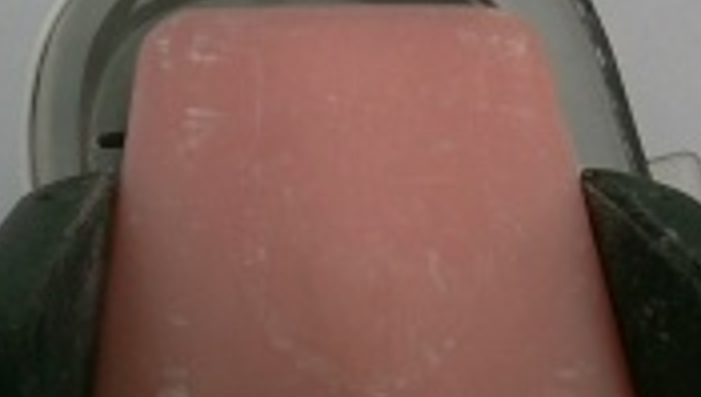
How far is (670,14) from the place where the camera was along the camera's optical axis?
19.0 cm

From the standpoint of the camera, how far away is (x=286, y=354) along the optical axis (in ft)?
0.239

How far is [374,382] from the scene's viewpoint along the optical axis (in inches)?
2.84

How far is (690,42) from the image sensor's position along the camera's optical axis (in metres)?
0.188

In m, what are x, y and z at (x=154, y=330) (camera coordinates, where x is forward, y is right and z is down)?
(0.075, -0.017, 0.012)

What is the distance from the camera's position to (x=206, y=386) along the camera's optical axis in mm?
72

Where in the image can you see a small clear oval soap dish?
(94, 34)

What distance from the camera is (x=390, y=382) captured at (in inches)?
2.84

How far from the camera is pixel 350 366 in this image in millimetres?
73

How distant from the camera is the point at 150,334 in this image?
0.247 feet
